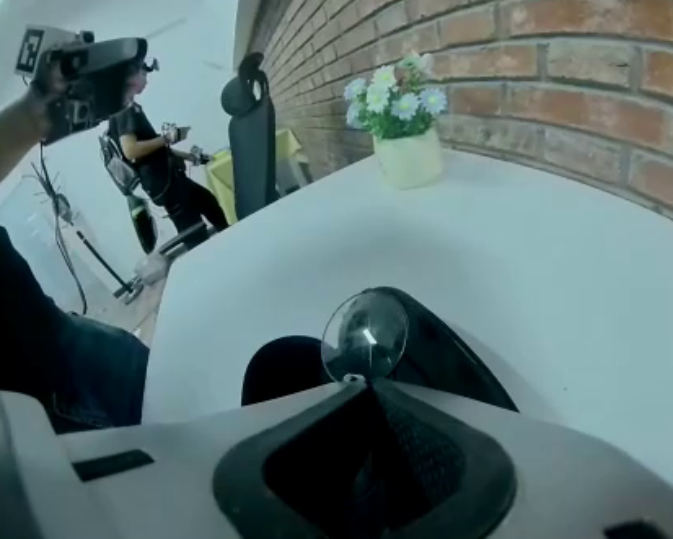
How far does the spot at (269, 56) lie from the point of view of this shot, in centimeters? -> 117.7 centimeters
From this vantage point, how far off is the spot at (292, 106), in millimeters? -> 1296 millimeters
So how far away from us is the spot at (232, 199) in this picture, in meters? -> 1.578 meters
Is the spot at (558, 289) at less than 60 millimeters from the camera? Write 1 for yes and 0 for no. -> 0
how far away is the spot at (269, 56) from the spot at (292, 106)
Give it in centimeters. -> 35.9 centimeters
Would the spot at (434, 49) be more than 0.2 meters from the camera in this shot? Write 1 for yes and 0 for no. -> 1
